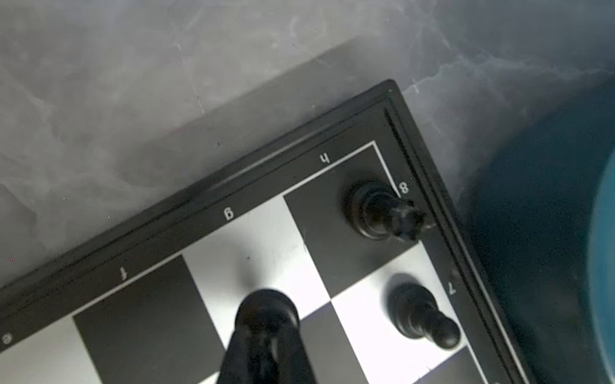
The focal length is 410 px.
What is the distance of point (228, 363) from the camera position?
0.087 m

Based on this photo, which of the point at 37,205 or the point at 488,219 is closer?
the point at 37,205

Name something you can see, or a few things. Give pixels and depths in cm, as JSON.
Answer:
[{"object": "corner square", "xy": [326, 228], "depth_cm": 14.1}]

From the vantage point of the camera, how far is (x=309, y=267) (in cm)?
14.1

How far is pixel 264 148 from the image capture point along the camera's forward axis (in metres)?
0.133

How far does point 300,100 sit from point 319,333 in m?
0.075

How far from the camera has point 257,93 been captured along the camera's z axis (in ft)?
0.500

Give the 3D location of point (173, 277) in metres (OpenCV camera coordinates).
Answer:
(-0.042, 0.024, 0.130)

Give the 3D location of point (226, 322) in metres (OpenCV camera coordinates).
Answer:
(-0.026, 0.037, 0.135)

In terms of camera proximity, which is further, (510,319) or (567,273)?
(510,319)

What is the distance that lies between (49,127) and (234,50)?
0.070 m

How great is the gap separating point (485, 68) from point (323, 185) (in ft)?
0.293

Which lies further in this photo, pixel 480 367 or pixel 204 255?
pixel 480 367

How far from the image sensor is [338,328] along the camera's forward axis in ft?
0.474

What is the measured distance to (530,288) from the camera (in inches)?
5.60

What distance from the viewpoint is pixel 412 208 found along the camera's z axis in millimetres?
117

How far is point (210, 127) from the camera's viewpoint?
149 mm

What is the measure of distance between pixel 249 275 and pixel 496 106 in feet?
0.392
